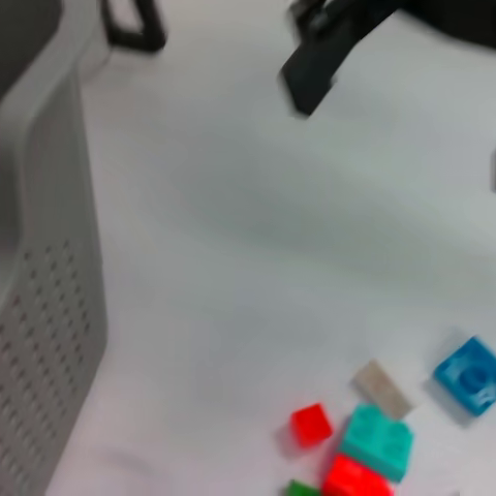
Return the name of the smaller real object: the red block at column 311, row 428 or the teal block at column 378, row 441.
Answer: The red block.
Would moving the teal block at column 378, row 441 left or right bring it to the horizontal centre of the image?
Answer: Left.
